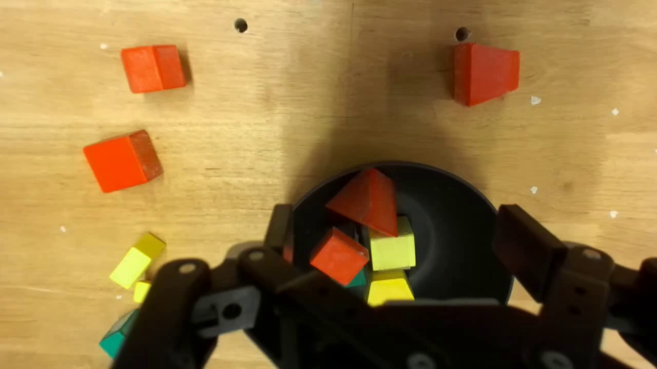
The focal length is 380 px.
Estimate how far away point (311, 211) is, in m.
0.291
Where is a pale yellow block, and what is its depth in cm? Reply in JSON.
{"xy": [393, 252], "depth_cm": 28.9}
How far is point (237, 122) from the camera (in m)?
0.293
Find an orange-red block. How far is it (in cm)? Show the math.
Pixel: (339, 257)
Opposite edges: (322, 245), (359, 271)
Size in the image = √((359 - 322)² + (271 - 245)²) = 45 px
Actual size ≈ 3.3 cm
Depth = focal length × actual size / size in the image = 380 × 3.3 / 45 = 27.9 cm
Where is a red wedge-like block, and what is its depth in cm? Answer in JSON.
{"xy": [371, 201], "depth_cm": 26.5}
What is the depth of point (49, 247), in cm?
32.8
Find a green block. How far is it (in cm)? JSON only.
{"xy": [358, 278], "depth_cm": 29.0}
